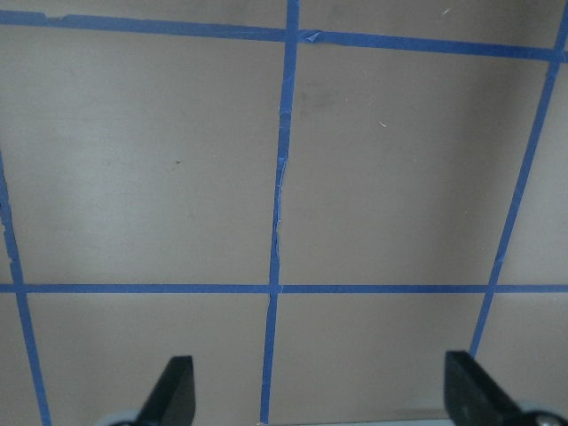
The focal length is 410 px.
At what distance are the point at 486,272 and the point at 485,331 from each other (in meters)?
0.078

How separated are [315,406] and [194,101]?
14.50 inches

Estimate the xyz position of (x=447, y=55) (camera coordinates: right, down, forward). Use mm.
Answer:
(138, -135, 349)

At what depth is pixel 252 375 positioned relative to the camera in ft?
1.505

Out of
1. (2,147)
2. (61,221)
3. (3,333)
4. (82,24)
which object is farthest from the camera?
(3,333)

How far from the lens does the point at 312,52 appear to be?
1.109 feet

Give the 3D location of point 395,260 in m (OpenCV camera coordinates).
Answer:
(0.112, 0.047, 0.421)

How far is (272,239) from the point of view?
39.8 cm

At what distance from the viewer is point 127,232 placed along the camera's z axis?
14.99 inches

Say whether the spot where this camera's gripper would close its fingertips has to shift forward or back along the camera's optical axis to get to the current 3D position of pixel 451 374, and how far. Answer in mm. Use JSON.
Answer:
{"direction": "back", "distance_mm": 23}

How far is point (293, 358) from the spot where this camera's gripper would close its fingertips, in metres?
0.312

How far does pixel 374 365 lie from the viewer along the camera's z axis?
0.471 m

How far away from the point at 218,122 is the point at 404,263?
23.1 centimetres

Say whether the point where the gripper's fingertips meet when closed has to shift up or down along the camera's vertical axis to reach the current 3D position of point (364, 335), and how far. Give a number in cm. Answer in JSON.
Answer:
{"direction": "down", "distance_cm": 7.6}

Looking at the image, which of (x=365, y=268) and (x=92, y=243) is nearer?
(x=92, y=243)

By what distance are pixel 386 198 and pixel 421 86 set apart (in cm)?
10.5

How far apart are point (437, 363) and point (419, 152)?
10.12 inches

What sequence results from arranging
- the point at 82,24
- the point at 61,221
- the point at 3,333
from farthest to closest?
the point at 3,333
the point at 61,221
the point at 82,24

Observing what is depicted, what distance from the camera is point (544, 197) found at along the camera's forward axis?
1.346 feet

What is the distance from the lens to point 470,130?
1.235ft

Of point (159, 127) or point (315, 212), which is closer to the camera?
point (159, 127)

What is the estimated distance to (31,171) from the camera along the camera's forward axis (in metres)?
0.351

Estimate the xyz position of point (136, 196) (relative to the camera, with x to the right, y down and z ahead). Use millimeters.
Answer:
(-133, -16, 369)

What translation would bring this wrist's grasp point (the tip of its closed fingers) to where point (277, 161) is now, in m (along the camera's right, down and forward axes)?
(-0.019, -0.105, 0.209)

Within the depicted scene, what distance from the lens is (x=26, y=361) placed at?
0.423 meters

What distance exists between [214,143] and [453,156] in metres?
0.221

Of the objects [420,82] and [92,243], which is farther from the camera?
[92,243]
